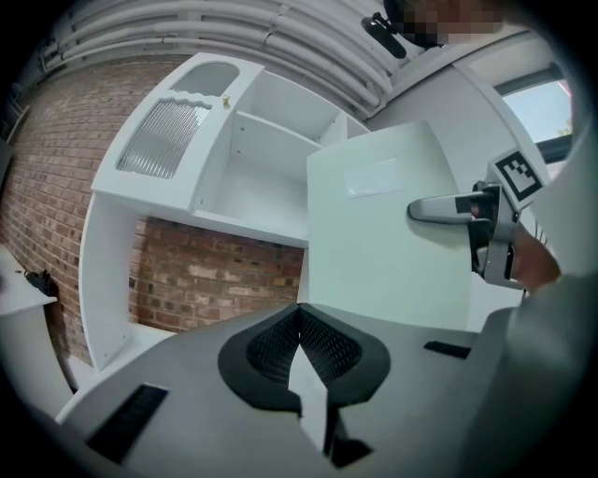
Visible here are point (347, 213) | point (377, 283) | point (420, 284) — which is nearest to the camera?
point (420, 284)

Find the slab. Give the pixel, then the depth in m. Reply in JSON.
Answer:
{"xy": [383, 232], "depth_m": 0.173}

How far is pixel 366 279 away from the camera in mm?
184

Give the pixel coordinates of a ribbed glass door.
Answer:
[173, 140]

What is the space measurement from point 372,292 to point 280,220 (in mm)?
487

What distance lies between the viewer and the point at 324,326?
7.3 cm

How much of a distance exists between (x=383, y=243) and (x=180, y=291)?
2.297ft

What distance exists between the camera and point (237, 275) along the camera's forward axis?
57.3 centimetres

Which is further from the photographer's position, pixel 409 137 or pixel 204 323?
pixel 204 323

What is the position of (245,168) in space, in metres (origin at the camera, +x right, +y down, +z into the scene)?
(-0.226, -0.294, 0.545)

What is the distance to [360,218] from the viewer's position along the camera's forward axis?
196 mm

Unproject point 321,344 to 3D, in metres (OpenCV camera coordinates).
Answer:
(0.014, 0.066, 0.074)

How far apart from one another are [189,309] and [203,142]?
617 millimetres

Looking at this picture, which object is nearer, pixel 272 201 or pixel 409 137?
pixel 409 137

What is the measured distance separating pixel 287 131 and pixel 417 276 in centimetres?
48.0

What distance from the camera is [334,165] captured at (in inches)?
9.03

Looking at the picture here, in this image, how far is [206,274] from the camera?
516mm

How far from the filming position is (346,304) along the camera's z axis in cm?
19.9

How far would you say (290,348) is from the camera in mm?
86
